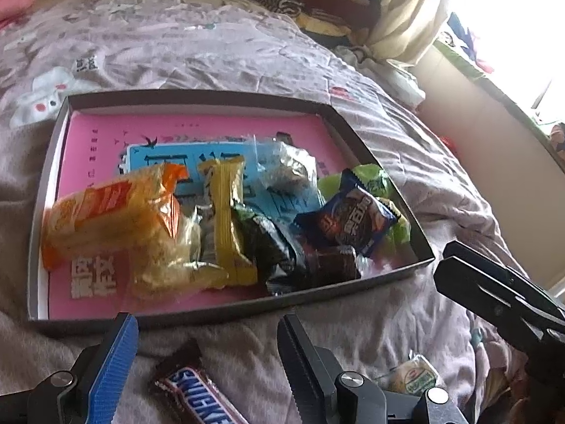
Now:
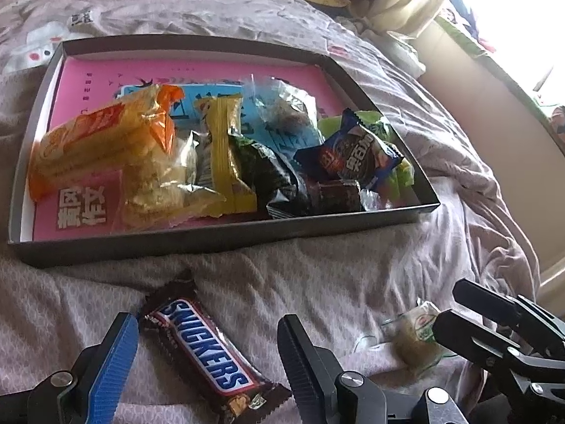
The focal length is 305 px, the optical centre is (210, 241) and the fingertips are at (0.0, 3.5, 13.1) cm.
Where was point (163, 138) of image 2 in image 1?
[168, 224]
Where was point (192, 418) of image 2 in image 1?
out of view
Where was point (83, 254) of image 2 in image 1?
[98, 328]
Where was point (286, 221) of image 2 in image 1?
[284, 297]
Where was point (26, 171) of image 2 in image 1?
[39, 242]
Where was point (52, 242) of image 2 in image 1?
[69, 320]
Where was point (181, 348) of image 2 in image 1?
[188, 412]
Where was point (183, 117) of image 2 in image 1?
[187, 182]
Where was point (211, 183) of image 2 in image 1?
[215, 257]
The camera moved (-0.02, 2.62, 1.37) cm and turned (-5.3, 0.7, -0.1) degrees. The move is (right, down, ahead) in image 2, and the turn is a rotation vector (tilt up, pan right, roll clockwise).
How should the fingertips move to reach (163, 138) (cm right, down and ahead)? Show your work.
In image 1: (168, 224)
Lens distortion: too large to triangulate
Depth by eye: about 13.9 cm
Right of the camera: about -2.3 cm
Down from the camera: about -4.9 cm
Offset = (right, down, depth) - fingertips = (-2.3, -4.9, 13.9) - (0.0, 3.5, 13.1) = (-2.3, -8.4, 0.8) cm
Between the fingers? no
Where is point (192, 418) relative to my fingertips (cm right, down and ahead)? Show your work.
In image 1: out of view, so can't triangulate
Depth by eye: about 12.2 cm
Right of the camera: about -0.8 cm
Down from the camera: about 8.1 cm
Offset = (right, down, depth) - fingertips = (-0.8, 8.1, 12.2) - (0.0, 3.5, 13.1) = (-0.8, 4.6, -0.9) cm
Between the fingers? no
